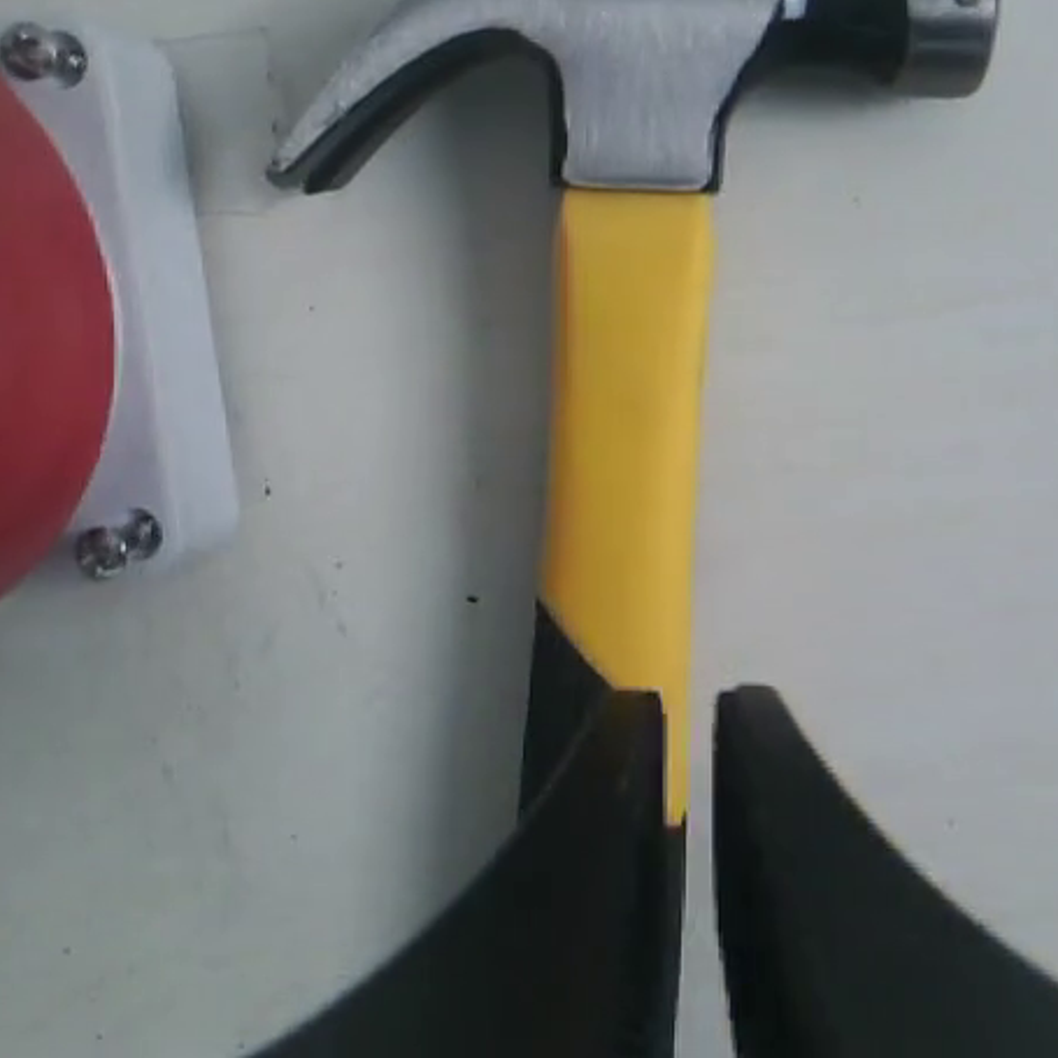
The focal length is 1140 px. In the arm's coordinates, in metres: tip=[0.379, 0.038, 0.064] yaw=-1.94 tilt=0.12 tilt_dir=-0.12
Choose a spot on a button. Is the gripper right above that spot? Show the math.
Button: at (8, 361)
Spot straight below the gripper: (694, 567)
Error right in the image: about -0.089 m
Error up in the image: about 0.035 m
Image right, in the arm's axes = (cos(yaw), sin(yaw)) = (cos(-1.94), sin(-1.94)) = (-0.361, -0.933)
Image up, in the arm's axes = (-sin(yaw), cos(yaw)) = (0.933, -0.361)
Move = error right * image right + error up * image up = -0.089 * (-0.361, -0.933) + 0.035 * (0.933, -0.361) = (0.065, 0.070) m
Goal = tip + move = (0.379, 0.038) + (0.065, 0.070) = (0.444, 0.108) m
Length of the move = sqrt(0.065^2 + 0.070^2) = 0.096 m
Lined up (within 0.02 m)? 0.096 >= 0.02, so no
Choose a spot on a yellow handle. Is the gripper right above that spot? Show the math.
Yellow handle: at (628, 408)
Spot straight below the gripper: (694, 567)
Error right in the image: about -0.011 m
Error up in the image: about 0.026 m
Image right, in the arm's axes = (cos(yaw), sin(yaw)) = (cos(-1.94), sin(-1.94)) = (-0.361, -0.933)
Image up, in the arm's axes = (-sin(yaw), cos(yaw)) = (0.933, -0.361)
Move = error right * image right + error up * image up = -0.011 * (-0.361, -0.933) + 0.026 * (0.933, -0.361) = (0.028, 0.001) m
Goal = tip + move = (0.379, 0.038) + (0.028, 0.001) = (0.407, 0.039) m
Length of the move = sqrt(0.028^2 + 0.001^2) = 0.028 m
Lined up (within 0.02 m)? 0.028 >= 0.02, so no
